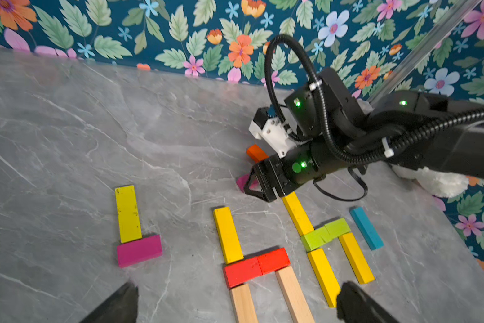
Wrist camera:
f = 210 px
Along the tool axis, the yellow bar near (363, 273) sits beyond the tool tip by 22cm.
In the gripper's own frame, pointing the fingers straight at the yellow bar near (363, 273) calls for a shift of 24cm right and 26cm down.
